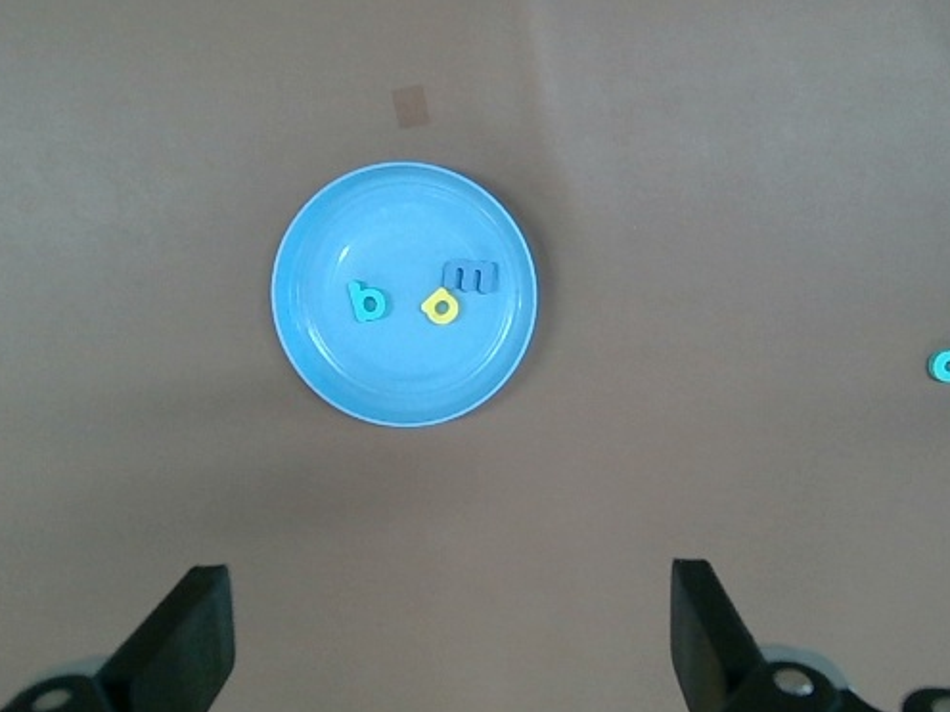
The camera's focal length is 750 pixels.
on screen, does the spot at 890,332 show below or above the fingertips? Above.
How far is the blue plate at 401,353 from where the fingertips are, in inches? Approximately 16.4 in.
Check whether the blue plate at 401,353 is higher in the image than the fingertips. Yes.
